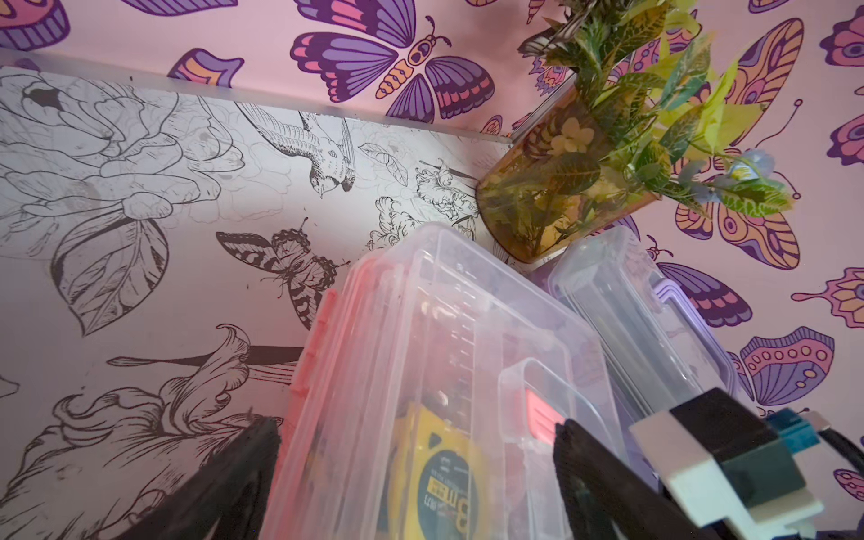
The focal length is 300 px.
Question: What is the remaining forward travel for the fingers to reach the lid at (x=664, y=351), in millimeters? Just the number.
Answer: 147

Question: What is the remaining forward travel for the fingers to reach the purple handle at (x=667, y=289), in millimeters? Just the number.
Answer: 208

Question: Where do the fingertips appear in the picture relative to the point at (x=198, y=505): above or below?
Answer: above

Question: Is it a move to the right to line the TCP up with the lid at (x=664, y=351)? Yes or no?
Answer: yes

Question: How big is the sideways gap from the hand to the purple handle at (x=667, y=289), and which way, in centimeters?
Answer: 26.1 to the right

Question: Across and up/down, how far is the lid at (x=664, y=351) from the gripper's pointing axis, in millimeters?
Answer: 222 to the right, 100 down

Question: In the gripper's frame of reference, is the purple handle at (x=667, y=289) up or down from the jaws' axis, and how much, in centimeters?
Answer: 7.7 down

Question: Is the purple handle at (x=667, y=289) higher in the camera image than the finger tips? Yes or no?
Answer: yes

